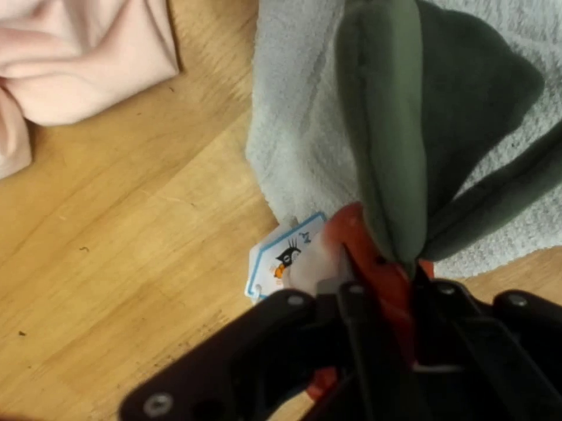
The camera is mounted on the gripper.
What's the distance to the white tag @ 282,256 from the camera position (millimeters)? About 216 millimeters from the camera.
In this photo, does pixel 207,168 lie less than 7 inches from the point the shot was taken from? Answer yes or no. No
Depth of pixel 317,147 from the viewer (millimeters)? 200 millimeters or so.
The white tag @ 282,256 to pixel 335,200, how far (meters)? roughly 0.039 meters
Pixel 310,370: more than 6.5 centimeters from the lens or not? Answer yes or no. Yes
